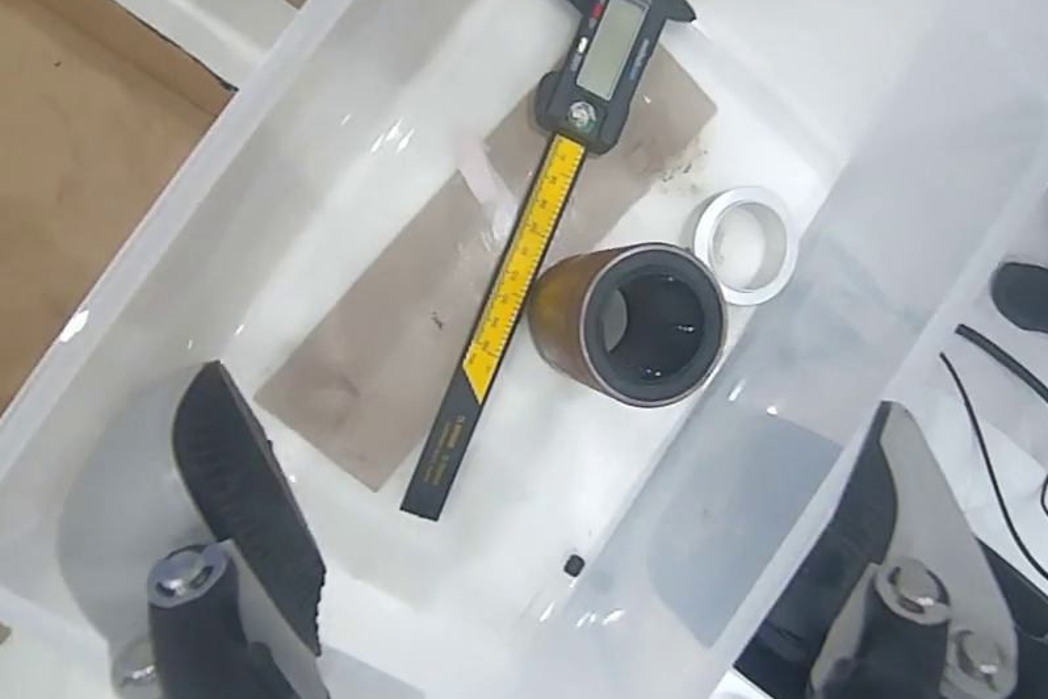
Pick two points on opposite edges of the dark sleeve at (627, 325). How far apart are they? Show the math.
Actual size: about 4.9 cm
Edge pixels: (615, 249), (641, 407)
Size in the image = sqrt((641 - 615)^2 + (407 - 249)^2) = 160 px
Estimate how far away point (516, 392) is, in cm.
26.1
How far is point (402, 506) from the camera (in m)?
0.249
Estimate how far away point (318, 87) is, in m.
0.163
